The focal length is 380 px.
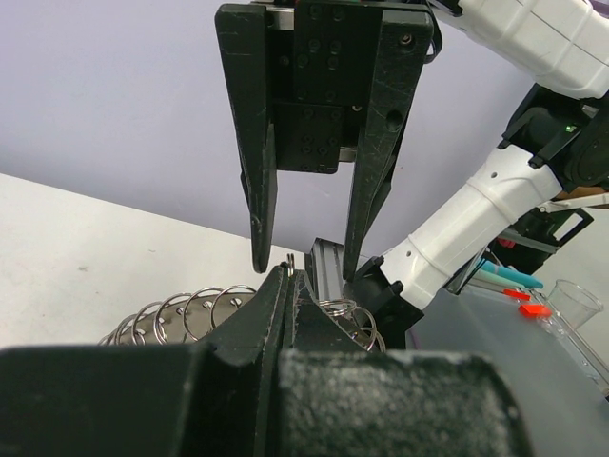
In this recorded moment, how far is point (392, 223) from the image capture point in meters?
0.742

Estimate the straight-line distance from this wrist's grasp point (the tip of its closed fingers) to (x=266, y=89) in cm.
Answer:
8.6

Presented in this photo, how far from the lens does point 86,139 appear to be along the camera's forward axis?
0.653 meters

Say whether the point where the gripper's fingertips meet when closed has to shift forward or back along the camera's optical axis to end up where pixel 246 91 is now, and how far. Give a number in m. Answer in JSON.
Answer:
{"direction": "forward", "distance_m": 0.022}

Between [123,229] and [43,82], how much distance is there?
0.913 feet

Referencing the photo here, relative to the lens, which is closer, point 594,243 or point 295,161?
point 295,161

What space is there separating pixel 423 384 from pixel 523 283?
3.504 ft

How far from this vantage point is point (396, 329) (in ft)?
1.401

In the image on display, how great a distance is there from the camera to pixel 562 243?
138.8 cm

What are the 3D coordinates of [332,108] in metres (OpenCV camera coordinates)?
(0.015, -0.064, 0.192)

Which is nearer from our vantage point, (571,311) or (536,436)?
(536,436)

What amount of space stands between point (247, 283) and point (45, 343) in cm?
27.2

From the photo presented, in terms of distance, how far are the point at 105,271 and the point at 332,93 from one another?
0.448m

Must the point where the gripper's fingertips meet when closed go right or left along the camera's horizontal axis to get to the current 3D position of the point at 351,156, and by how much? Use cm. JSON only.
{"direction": "right", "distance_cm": 3.4}

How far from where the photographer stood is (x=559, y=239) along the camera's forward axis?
4.698 feet

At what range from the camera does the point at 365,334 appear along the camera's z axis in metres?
0.447

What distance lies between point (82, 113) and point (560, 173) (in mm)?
699

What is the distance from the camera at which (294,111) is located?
19.4 centimetres

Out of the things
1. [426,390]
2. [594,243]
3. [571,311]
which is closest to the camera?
[426,390]

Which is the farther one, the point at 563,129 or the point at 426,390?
the point at 563,129

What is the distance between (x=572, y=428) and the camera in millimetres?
542

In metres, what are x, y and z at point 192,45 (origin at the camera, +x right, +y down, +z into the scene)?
(-0.173, -0.295, 0.584)

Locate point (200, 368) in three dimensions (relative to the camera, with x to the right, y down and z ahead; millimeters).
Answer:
(-10, 14, 38)

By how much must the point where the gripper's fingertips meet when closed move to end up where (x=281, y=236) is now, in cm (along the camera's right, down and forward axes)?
(-3.8, -0.9, 60.7)

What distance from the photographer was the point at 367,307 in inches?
16.69

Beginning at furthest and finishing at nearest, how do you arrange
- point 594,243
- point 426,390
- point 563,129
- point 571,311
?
point 594,243, point 571,311, point 563,129, point 426,390

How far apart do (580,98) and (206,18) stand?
0.505m
